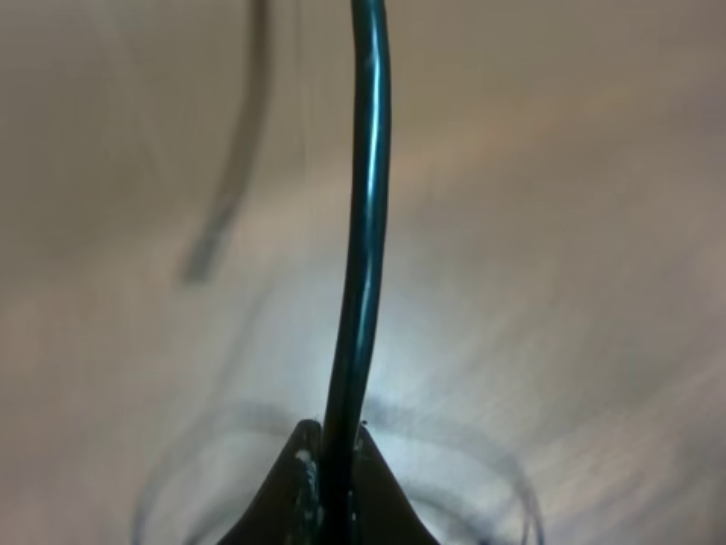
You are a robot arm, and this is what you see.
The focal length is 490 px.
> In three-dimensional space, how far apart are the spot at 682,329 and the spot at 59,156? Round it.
Roughly 25in.
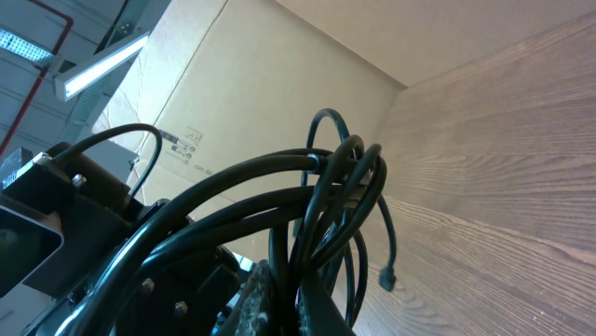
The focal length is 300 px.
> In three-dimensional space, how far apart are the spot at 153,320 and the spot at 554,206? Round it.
Roughly 19in.
